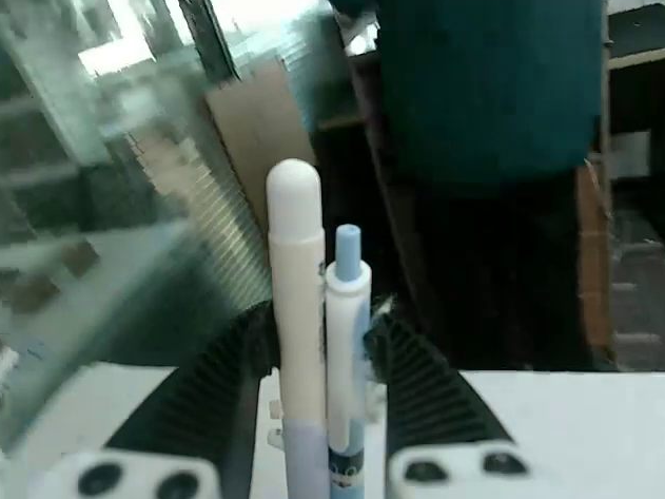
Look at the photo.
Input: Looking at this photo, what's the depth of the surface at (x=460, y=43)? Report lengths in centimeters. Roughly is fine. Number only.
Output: 86
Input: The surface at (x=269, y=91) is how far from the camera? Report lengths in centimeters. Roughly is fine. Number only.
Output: 143
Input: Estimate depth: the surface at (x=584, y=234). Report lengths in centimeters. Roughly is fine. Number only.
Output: 129
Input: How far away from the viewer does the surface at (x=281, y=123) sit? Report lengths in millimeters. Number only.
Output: 1482
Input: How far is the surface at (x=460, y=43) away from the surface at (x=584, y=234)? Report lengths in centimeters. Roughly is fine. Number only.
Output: 71
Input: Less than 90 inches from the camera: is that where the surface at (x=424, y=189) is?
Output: yes
